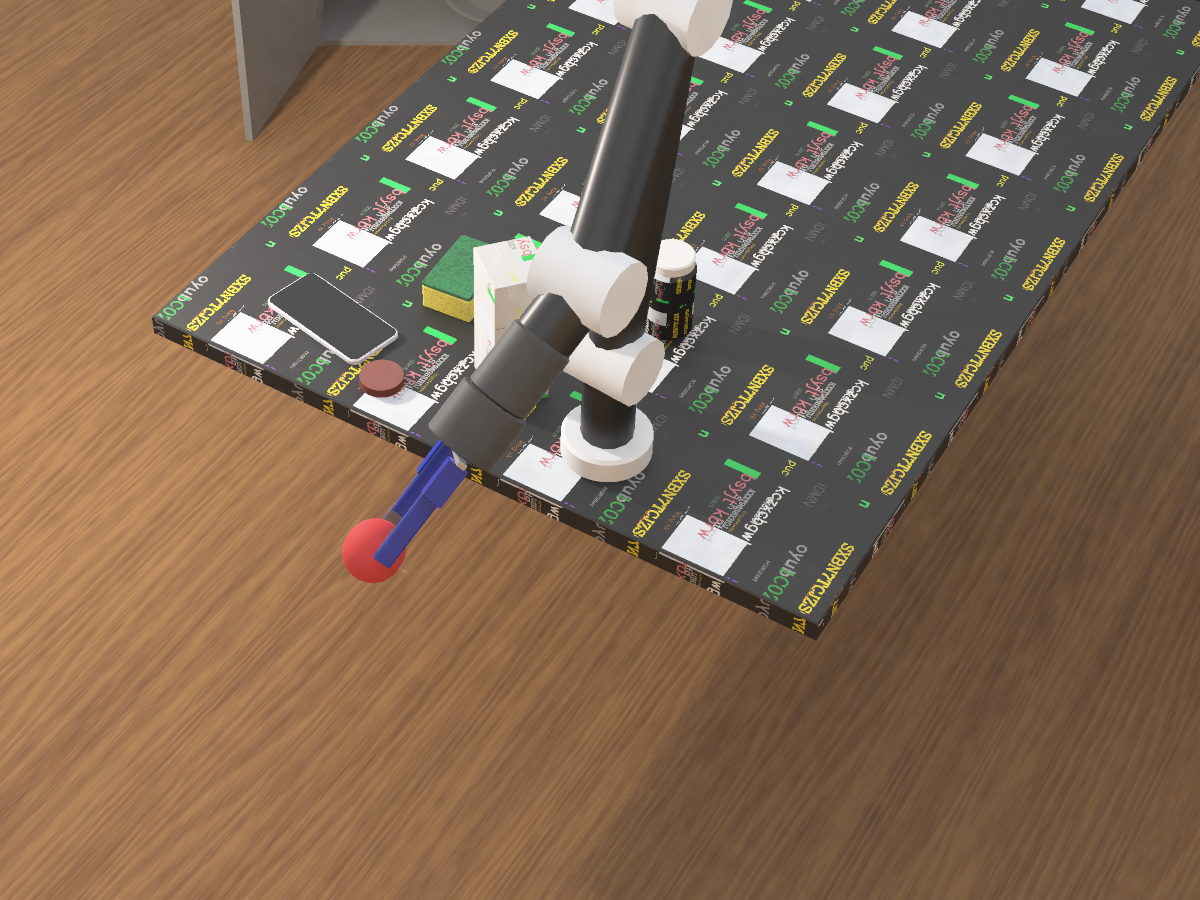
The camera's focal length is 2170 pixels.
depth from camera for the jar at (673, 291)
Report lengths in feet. The camera is 8.4 feet from the jar at (673, 291).
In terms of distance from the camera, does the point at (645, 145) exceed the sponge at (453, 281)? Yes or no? no
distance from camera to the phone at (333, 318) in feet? Close to 8.6 feet.
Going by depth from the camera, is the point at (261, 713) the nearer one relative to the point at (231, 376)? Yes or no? yes
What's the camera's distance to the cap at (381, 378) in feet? Roughly 8.4 feet.
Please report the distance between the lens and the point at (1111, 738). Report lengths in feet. About 10.1 feet.
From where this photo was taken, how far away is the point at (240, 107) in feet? It's roughly 13.1 feet from the lens.
